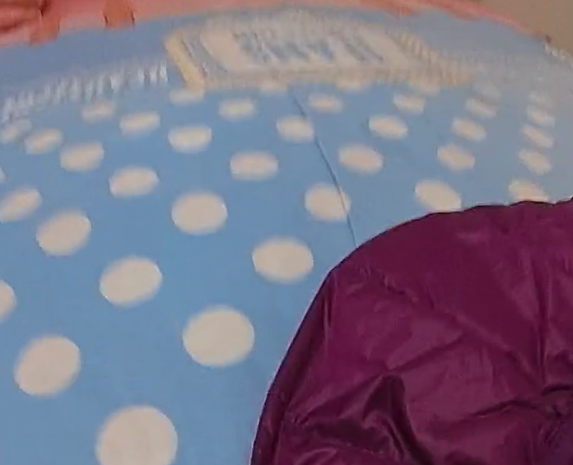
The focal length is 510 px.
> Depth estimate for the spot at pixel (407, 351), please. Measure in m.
0.147
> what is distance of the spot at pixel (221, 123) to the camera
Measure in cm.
38.1
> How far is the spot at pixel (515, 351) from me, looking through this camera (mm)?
145
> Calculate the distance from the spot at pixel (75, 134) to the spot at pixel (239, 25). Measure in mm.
369
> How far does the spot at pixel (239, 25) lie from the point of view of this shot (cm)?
66.3
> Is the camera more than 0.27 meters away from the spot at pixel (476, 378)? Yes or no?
No
